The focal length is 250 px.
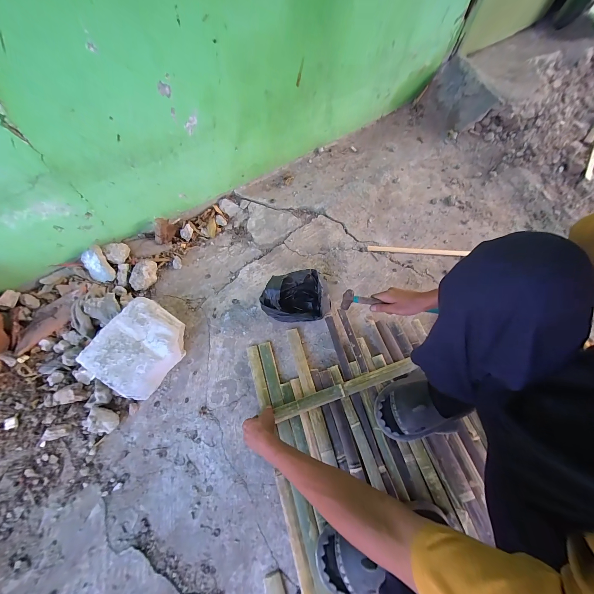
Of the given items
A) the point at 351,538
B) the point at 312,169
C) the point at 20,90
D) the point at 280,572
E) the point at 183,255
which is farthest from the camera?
the point at 312,169

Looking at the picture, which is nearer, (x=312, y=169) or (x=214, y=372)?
(x=214, y=372)

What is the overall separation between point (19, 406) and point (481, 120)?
1.846 m

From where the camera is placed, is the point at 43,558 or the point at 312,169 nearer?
the point at 43,558

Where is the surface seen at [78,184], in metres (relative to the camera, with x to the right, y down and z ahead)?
(-0.574, -0.296, 0.656)

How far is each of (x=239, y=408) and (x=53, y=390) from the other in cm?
52.3

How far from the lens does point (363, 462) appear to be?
623mm

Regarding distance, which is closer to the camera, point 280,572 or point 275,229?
point 280,572

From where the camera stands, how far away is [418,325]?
746 mm

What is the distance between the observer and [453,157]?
3.391ft

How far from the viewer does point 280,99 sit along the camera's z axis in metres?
0.782

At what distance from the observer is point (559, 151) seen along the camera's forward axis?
3.300 ft

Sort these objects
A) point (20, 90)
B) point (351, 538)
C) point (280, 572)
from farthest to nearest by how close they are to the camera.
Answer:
point (280, 572) > point (20, 90) > point (351, 538)

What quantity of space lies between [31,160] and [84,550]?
917 millimetres

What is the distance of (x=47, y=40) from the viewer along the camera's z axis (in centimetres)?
45.1

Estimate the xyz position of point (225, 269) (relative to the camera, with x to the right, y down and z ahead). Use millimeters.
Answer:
(-245, -95, 863)

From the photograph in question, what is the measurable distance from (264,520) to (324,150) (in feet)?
4.033

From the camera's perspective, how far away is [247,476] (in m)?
0.642

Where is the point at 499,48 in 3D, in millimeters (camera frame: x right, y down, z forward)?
(997, -1227, 1233)

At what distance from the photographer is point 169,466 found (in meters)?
0.662

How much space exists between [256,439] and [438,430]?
0.436 metres

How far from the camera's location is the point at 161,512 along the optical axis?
622 millimetres

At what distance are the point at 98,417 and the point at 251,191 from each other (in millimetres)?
856
